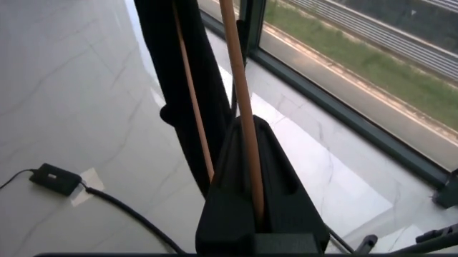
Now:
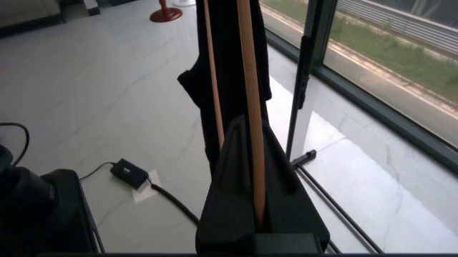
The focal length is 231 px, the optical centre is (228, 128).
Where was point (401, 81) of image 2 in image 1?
[326, 61]
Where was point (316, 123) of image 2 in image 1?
[257, 104]
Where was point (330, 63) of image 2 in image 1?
[265, 46]
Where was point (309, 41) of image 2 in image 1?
[244, 24]
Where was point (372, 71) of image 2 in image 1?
[302, 52]
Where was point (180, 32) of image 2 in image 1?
[105, 10]
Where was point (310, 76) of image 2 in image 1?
[248, 60]
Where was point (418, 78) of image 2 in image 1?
[340, 59]
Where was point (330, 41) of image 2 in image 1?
[265, 23]
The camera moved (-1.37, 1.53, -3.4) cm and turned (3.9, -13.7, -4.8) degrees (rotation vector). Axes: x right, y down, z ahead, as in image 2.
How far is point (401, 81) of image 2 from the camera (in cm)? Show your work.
Same point in image 1: (326, 61)
Lens distortion: small
Corrected for the turn = (326, 61) rotated by (-3.9, 13.7, 4.8) degrees = (403, 81)
Shift in x = 403 - 401 = 2 px, too small to triangulate
Depth by eye ≈ 121.2 cm
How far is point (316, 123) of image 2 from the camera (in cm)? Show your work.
Same point in image 1: (257, 104)
Lens distortion: small
Corrected for the turn = (257, 104) rotated by (-3.9, 13.7, 4.8) degrees = (317, 124)
Shift in x = 317 - 316 = 1 px, too small to triangulate
Depth by eye ≈ 138.3 cm
